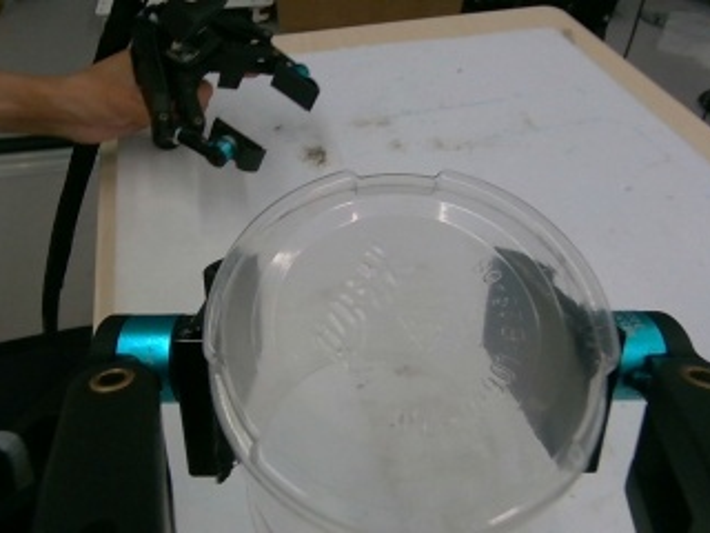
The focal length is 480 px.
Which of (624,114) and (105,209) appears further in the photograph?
(624,114)

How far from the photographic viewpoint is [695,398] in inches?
2.66

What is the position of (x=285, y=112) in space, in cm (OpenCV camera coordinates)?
(-6.7, -14.7, 45.8)

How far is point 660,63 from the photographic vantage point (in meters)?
1.919

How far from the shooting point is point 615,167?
431 mm

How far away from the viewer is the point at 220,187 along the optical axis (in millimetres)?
387

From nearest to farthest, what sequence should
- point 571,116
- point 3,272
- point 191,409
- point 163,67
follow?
point 191,409, point 163,67, point 571,116, point 3,272

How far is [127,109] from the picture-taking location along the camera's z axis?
343 mm

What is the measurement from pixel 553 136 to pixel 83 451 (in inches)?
18.69

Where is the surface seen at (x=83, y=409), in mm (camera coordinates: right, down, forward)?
(-36, 19, 62)

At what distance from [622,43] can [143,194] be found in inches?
87.65

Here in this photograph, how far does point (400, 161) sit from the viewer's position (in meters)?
0.422

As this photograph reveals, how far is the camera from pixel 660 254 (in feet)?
1.213

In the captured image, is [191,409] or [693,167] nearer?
[191,409]

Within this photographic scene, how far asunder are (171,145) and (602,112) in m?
0.405

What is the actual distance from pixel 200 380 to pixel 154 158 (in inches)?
14.64

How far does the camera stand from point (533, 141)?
45.0 centimetres
